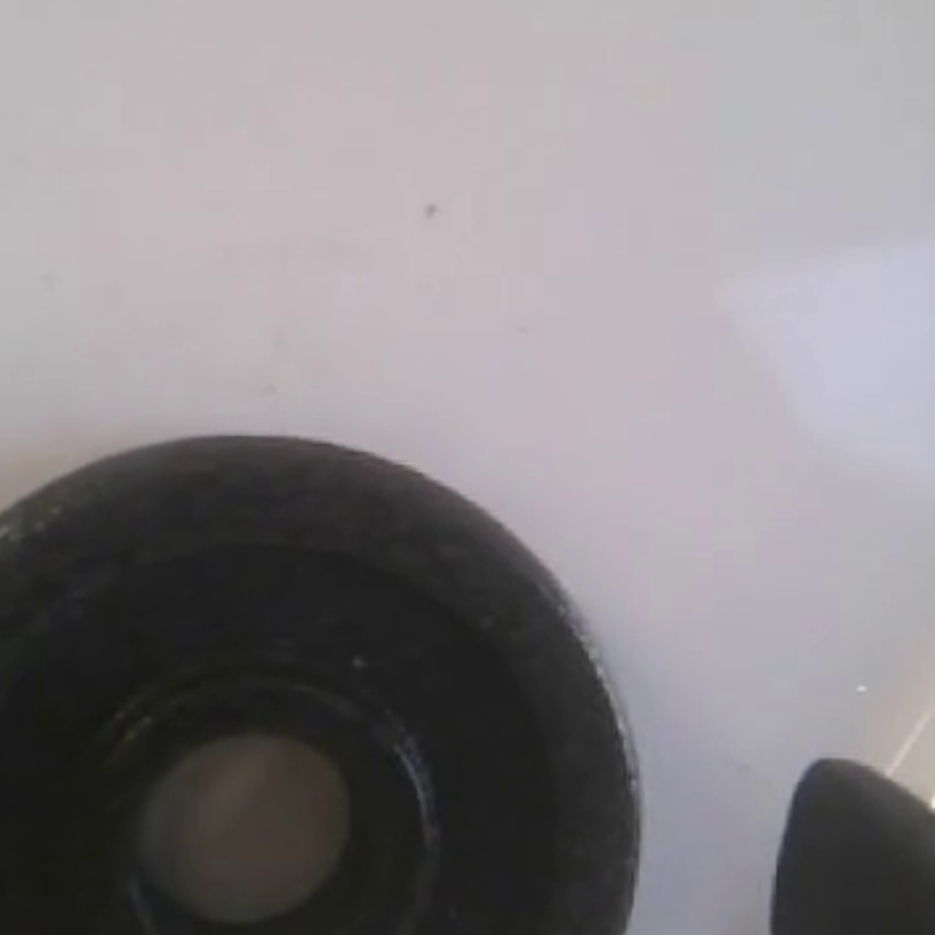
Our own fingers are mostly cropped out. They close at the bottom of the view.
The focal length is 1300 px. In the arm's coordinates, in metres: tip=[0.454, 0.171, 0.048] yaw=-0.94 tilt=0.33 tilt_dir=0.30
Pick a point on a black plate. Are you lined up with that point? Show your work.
Black plate: at (233, 830)
Spot straight below the gripper: (252, 821)
Error right in the image ≈ -0.002 m
Error up in the image ≈ -0.001 m
Image right, in the arm's axes = (cos(yaw), sin(yaw)) = (cos(-0.94), sin(-0.94)) = (0.590, -0.808)
Image up, in the arm's axes = (-sin(yaw), cos(yaw)) = (0.808, 0.590)
Move = error right × image right + error up × image up = -0.002 × (0.590, -0.808) + (-0.001) × (0.808, 0.590) = (-0.002, 0.001) m
Goal = tip + move = (0.454, 0.171) + (-0.002, 0.001) = (0.452, 0.172) m
Distance to move = √((-0.002)² + 0.001²) = 0.002 m
Lined up (within 0.02 m)? 0.002 < 0.02, so yes
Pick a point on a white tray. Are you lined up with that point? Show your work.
White tray: at (714, 217)
Spot straight below the gripper: (252, 821)
Error right in the image ≈ 0.055 m
Error up in the image ≈ 0.072 m
Image right, in the arm's axes = (cos(yaw), sin(yaw)) = (cos(-0.94), sin(-0.94)) = (0.590, -0.808)
Image up, in the arm's axes = (-sin(yaw), cos(yaw)) = (0.808, 0.590)
Move = error right × image right + error up × image up = 0.055 × (0.590, -0.808) + 0.072 × (0.808, 0.590) = (0.091, -0.002) m
Goal = tip + move = (0.454, 0.171) + (0.091, -0.002) = (0.545, 0.169) m
Distance to move = √(0.091² + (-0.002)²) = 0.091 m
Lined up (within 0.02 m)? 0.091 ≥ 0.02, so no
